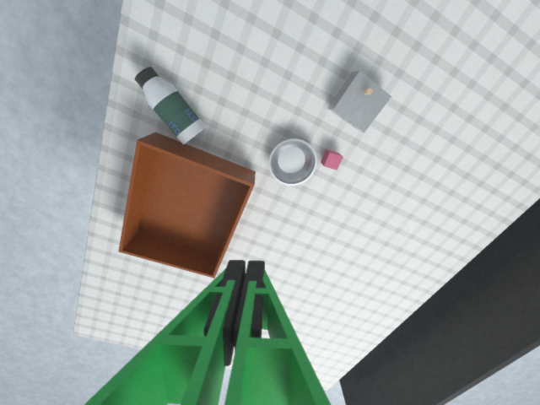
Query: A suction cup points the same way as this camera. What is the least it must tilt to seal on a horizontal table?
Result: About 27 degrees.
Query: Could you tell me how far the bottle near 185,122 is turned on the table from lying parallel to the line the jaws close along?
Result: About 54 degrees.
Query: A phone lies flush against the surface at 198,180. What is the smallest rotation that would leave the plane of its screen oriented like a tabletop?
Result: About 0 degrees.
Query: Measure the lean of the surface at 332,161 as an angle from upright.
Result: About 90 degrees.
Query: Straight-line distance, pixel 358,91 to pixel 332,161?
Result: About 109 mm.
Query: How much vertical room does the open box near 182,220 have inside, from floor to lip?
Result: About 58 mm.
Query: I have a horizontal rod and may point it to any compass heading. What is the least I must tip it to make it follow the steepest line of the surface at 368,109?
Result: About 0 degrees.
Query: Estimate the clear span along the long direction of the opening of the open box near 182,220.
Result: About 204 mm.
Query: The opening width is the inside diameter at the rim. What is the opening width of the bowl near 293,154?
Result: About 76 mm.
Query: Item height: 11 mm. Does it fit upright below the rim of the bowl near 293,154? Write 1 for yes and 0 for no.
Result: 1
